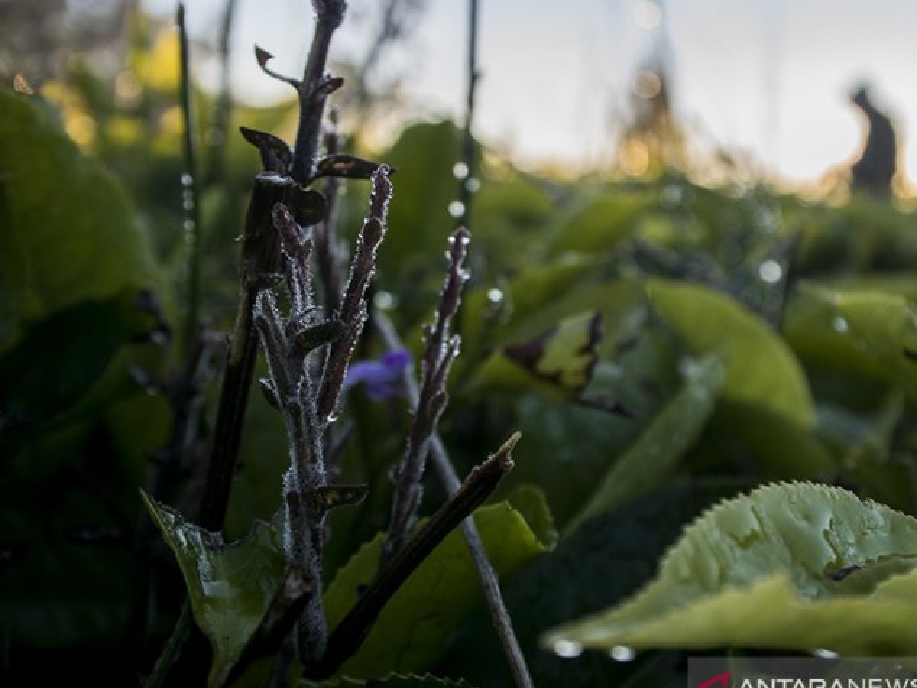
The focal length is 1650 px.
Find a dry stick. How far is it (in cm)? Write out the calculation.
Pixel: (411, 560)
Opposite edges: (310, 678), (518, 432)
Size in the image = sqrt((518 - 310)**2 + (678 - 432)**2) = 322 px
True size ~ 5.7 cm
Distance from the camera = focal length * true size / size in the image = 1650 * 5.7 / 322 = 29.2 cm
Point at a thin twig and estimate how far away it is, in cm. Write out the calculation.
Pixel: (242, 346)
Opposite edges: (210, 528), (271, 178)
Size in the image = sqrt((271 - 210)**2 + (528 - 178)**2) = 355 px
True size ~ 6.4 cm
Distance from the camera = focal length * true size / size in the image = 1650 * 6.4 / 355 = 29.7 cm
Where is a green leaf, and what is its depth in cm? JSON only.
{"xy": [778, 625], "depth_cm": 23.6}
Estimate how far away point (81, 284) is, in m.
0.43
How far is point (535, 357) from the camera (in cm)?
39.9
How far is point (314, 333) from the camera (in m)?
0.27
